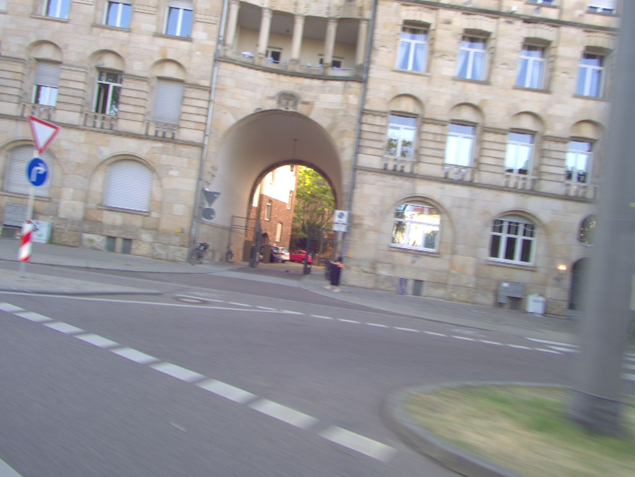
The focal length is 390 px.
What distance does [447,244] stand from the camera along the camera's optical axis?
61.6ft

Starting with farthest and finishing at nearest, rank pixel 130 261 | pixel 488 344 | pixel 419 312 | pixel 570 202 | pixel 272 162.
pixel 272 162, pixel 570 202, pixel 130 261, pixel 419 312, pixel 488 344

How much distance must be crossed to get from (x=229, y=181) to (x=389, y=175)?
10.1 metres

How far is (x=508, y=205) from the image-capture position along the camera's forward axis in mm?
18626

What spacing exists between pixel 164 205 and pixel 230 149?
17.0ft

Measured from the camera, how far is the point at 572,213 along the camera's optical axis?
18611 millimetres

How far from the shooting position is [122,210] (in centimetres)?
1881

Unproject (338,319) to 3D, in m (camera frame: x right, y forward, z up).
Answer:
(0.50, 9.21, -1.85)

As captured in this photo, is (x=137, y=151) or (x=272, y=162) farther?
(x=272, y=162)

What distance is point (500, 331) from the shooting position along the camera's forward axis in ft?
38.0

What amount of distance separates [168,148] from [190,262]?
209 inches

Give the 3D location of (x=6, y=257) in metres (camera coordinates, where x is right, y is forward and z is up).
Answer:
(-9.57, 12.21, -0.56)

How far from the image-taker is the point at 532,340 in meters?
10.7

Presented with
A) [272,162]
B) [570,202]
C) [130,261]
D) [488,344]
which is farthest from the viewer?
[272,162]

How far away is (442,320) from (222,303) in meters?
6.62

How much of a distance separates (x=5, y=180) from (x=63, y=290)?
1567 cm

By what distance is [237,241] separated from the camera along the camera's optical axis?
28238mm

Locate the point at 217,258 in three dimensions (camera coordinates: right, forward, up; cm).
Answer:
(-593, 2327, -116)

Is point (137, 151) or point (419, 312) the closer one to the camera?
point (419, 312)

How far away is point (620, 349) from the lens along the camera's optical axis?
3.56 m

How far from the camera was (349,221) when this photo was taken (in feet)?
60.9

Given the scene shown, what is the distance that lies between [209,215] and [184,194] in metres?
1.46

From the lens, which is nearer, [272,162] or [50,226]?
[50,226]
